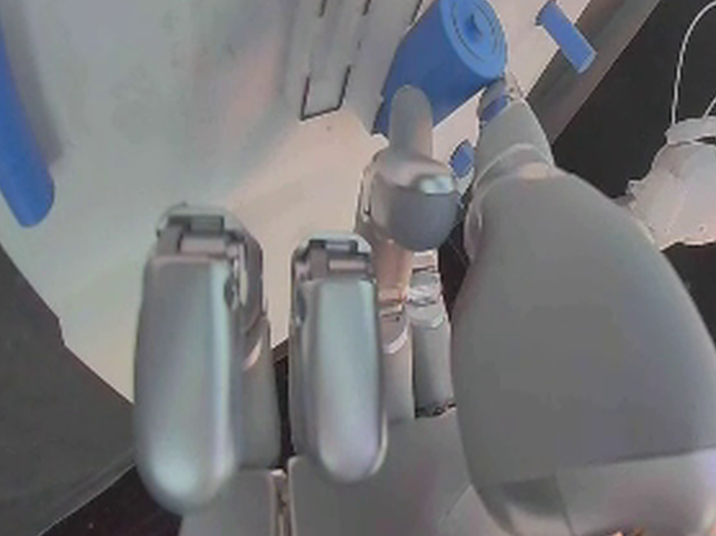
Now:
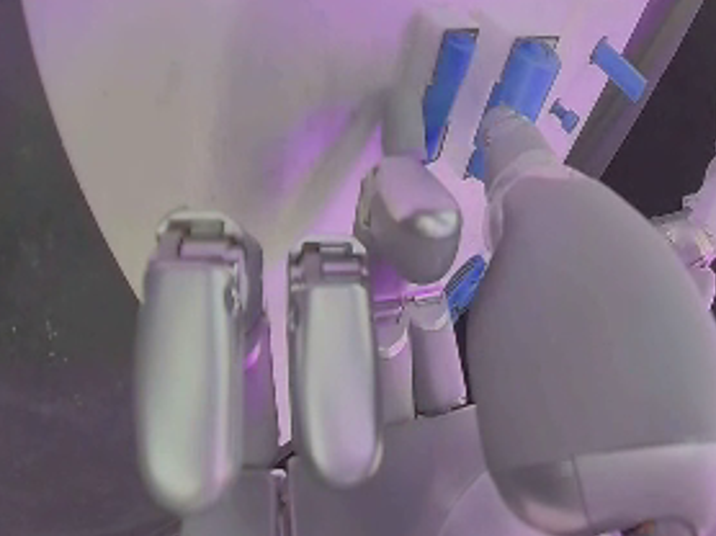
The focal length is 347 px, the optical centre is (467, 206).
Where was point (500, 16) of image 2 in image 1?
out of view
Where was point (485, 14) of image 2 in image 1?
out of view
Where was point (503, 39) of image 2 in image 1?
out of view
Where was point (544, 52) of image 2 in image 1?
out of view
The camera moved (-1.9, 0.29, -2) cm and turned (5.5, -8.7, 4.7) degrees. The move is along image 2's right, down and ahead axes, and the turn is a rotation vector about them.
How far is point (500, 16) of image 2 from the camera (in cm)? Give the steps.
Match in image 1: out of view, so can't triangulate
Depth by eye ≈ 14.9 cm
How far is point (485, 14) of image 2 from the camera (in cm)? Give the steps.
Match in image 1: out of view, so can't triangulate
Depth by eye ≈ 14.0 cm
